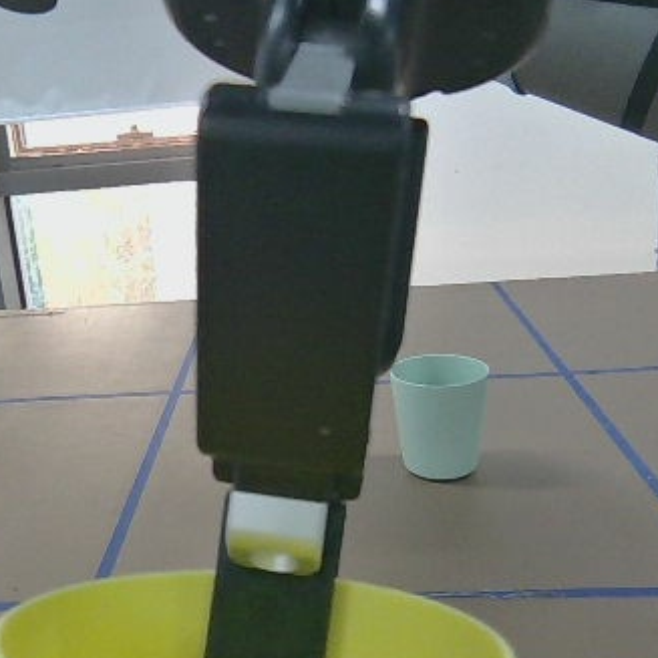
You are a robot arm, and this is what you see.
Q: Edge to edge, how wide is the green cup at (437, 387)?
A: About 66 mm
Q: I'm curious how long the green cup at (437, 387) is.
A: About 104 mm
Q: Tell me how far into the scene the green cup at (437, 387) sits, measured from the camera.
A: About 710 mm
